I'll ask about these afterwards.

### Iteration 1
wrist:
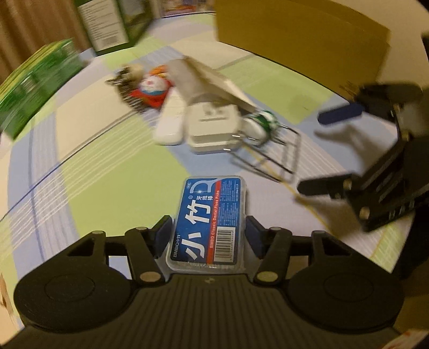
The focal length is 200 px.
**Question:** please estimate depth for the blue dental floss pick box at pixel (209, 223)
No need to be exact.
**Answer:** 142 mm.


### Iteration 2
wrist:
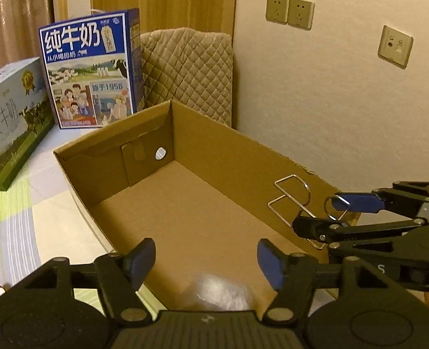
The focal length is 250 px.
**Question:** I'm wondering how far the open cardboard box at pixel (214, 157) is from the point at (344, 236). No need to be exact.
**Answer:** 274 mm.

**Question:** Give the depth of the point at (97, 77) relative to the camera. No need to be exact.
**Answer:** 481 mm.

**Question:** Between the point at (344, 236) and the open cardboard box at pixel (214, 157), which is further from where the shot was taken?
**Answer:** The open cardboard box at pixel (214, 157).

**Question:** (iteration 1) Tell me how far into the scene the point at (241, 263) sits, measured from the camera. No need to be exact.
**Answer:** 122 mm.

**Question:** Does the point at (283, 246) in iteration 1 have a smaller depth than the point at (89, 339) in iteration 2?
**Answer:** No.


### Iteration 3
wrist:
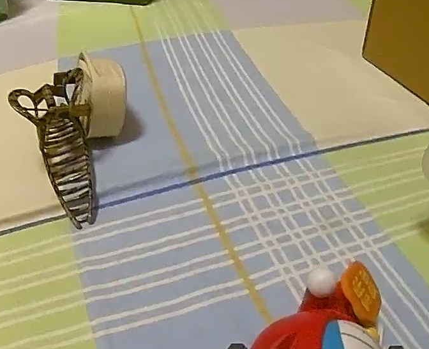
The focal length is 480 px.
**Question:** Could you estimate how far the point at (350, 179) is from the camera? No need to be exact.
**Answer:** 255 mm.

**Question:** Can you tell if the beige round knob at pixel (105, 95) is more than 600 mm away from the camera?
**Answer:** No.

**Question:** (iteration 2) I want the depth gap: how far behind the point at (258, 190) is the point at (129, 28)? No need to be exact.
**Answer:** 65 mm.


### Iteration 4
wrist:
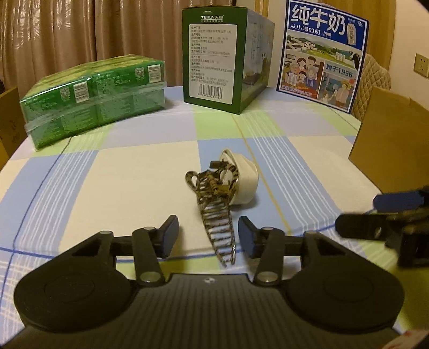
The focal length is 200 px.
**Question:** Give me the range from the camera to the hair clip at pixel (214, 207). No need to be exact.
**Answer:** 164 mm.

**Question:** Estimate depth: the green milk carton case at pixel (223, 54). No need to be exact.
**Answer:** 305 mm.

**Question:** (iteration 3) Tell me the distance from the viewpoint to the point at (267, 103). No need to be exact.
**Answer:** 312 mm.

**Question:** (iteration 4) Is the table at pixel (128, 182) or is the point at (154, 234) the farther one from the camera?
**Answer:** The table at pixel (128, 182).

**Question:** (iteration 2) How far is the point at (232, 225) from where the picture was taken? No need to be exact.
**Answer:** 378 mm.

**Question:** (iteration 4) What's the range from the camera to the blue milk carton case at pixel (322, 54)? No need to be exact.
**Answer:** 389 mm.

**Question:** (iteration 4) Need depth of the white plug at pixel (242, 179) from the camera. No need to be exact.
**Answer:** 169 mm.

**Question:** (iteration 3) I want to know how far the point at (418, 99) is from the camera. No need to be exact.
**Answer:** 326 mm.

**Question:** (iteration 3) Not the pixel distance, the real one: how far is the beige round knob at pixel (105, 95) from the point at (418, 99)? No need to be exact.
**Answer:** 220 mm.

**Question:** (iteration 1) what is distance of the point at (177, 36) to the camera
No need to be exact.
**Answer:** 419 mm.

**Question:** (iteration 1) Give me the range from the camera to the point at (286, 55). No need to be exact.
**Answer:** 293 mm.

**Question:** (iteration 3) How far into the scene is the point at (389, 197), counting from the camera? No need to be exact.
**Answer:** 244 mm.

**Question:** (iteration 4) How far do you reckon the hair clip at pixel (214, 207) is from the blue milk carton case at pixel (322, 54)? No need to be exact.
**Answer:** 491 mm.

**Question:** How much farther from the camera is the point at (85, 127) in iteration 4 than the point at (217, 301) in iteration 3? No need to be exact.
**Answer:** 98 mm.

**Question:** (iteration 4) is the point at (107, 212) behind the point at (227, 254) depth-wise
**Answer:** Yes.

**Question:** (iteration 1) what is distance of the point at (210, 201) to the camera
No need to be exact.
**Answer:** 153 mm.

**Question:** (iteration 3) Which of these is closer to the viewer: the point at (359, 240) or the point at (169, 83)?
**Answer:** The point at (359, 240).

